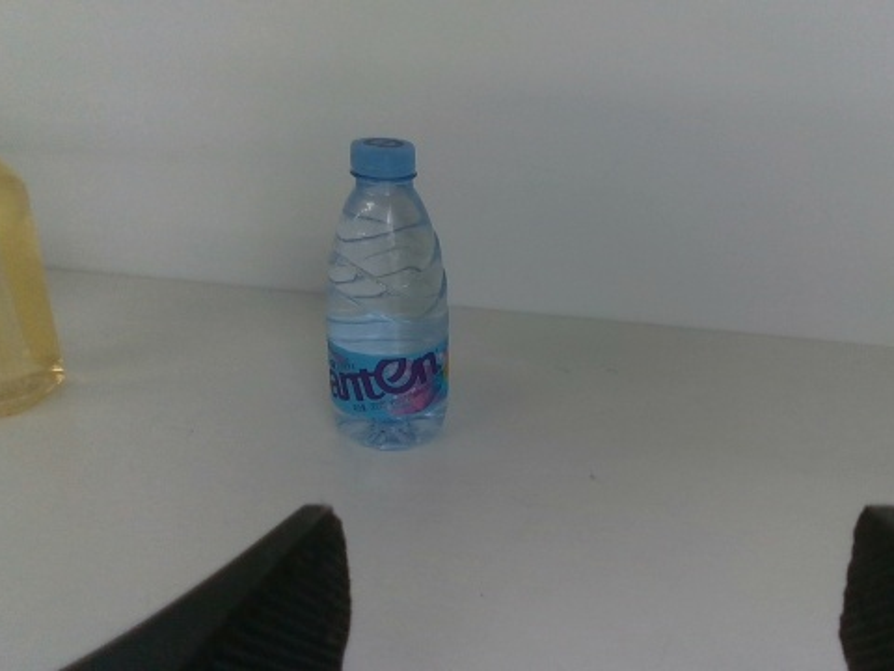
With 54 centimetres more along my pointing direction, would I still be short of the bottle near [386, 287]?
no

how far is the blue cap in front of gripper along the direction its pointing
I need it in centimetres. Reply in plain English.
About 33.2 centimetres.

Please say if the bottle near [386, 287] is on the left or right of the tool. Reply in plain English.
From what I can see, left.

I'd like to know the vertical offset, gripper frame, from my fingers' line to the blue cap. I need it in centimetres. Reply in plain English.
0.8 centimetres up in the tool frame.

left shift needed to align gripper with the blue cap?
yes

